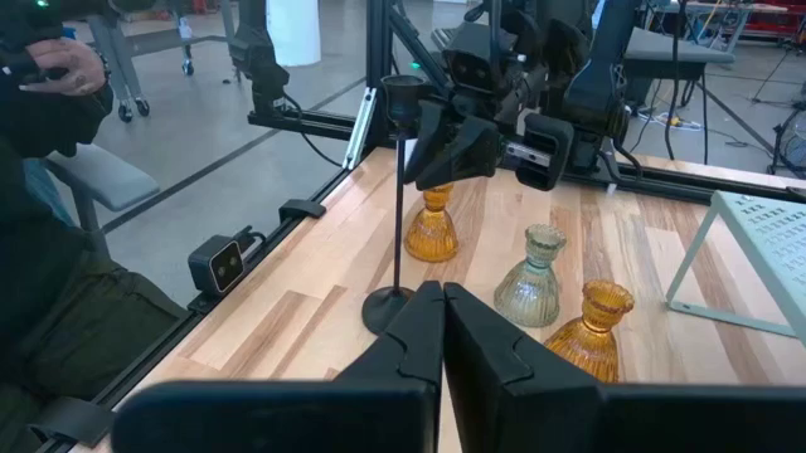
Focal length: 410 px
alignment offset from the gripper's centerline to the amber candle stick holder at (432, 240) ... Right: 23 mm; down: 127 mm.
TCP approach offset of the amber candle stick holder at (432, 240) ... 352 mm.
